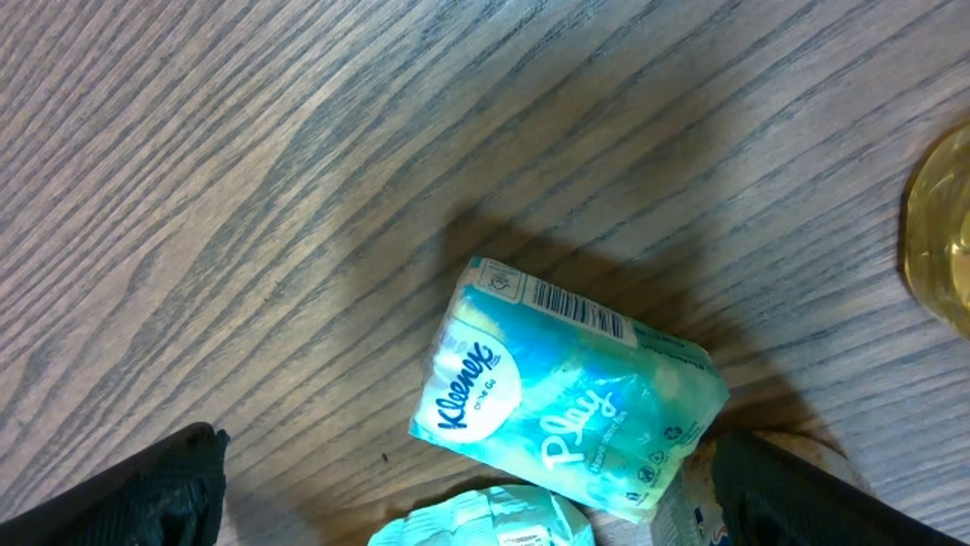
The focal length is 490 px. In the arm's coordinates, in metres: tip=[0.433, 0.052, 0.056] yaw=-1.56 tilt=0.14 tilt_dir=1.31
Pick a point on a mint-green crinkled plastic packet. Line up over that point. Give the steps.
Mint-green crinkled plastic packet: pixel (570, 396)
Going straight down, the gripper lands at: (498, 356)
Error right in the image ≈ 0.019 m
Error up in the image ≈ -0.010 m
Image right, in the arm's axes = (cos(yaw), sin(yaw)) = (cos(-1.56), sin(-1.56)) = (0.011, -1.000)
Image up, in the arm's axes = (-sin(yaw), cos(yaw)) = (1.000, 0.011)
Move = error right × image right + error up × image up = 0.019 × (0.011, -1.000) + (-0.010) × (1.000, 0.011) = (-0.010, -0.019) m
New position = tip + move = (0.433, 0.052) + (-0.010, -0.019) = (0.423, 0.033) m
Distance to move = √((-0.010)² + (-0.019)²) = 0.021 m
Lined up to begin with (within 0.02 m)? 0.021 ≥ 0.02, so no
